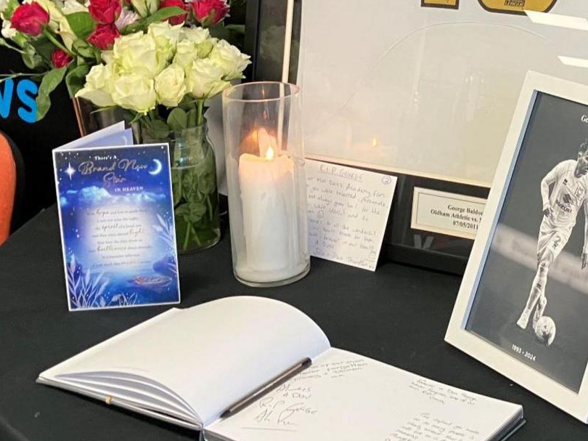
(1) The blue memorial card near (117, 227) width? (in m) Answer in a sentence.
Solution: My estimate is 0.12 m.
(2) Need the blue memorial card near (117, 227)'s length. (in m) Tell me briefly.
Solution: Looks like 0.18 m.
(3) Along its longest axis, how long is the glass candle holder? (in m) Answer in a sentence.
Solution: It measures roughly 0.23 m.
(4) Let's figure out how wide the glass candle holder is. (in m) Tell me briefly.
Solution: Looks like 0.09 m.
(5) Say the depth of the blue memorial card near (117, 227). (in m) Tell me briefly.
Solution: Depth: 1.47 m.
